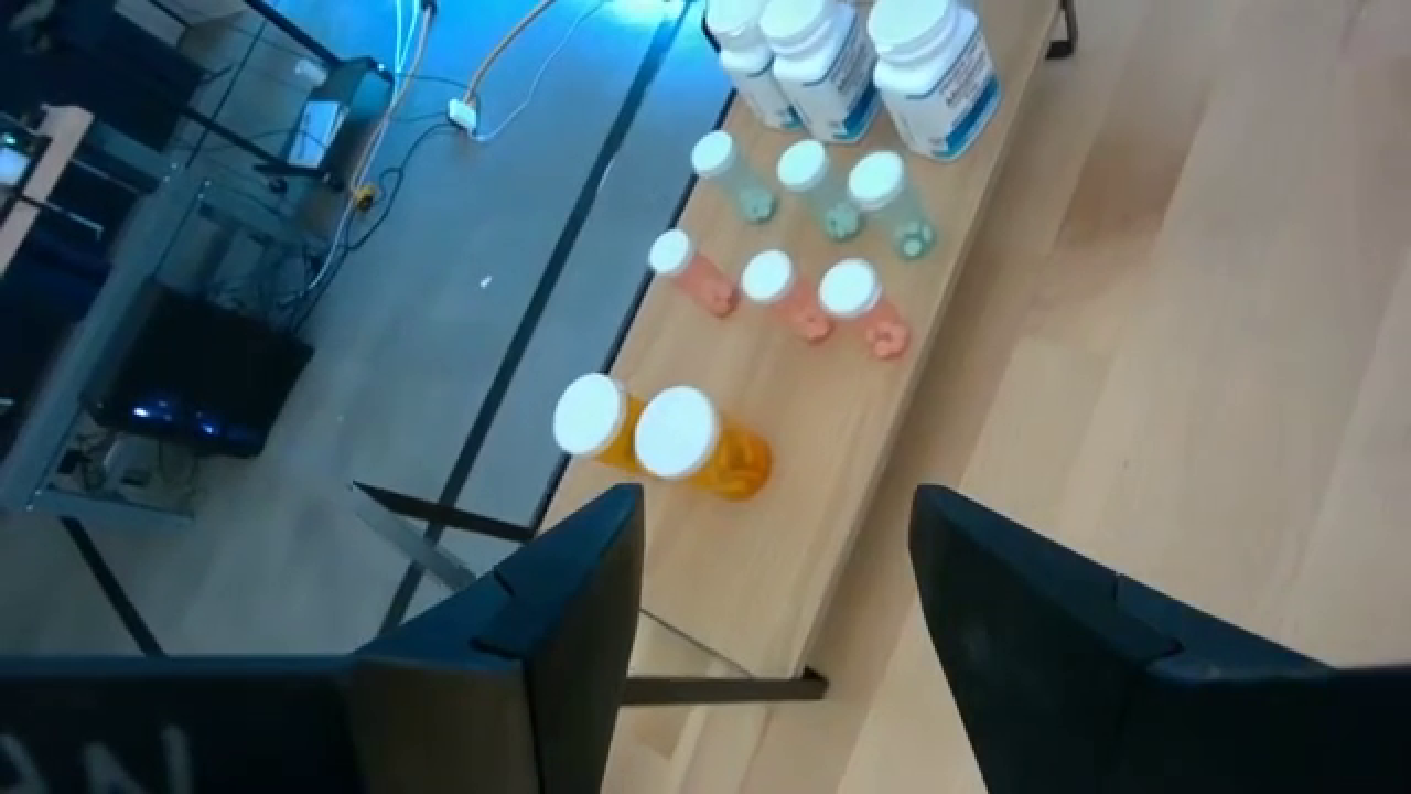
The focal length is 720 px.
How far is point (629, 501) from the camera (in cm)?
9.8
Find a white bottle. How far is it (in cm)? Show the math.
Location: (938, 80)
Opposite edges: (880, 91), (989, 55)
Size in the image = √((989 − 880)² + (91 − 55)²) = 115 px
Physical size ≈ 5.6 cm
Depth = focal length × physical size / size in the image = 720 × 5.6 / 115 = 35.1 cm
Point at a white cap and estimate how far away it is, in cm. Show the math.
Location: (677, 426)
Opposite edges: (656, 475), (698, 390)
Size in the image = √((698 − 656)² + (475 − 390)²) = 95 px
Physical size ≈ 4.5 cm
Depth = focal length × physical size / size in the image = 720 × 4.5 / 95 = 34.1 cm
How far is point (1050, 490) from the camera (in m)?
0.349
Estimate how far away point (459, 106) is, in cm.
253.4
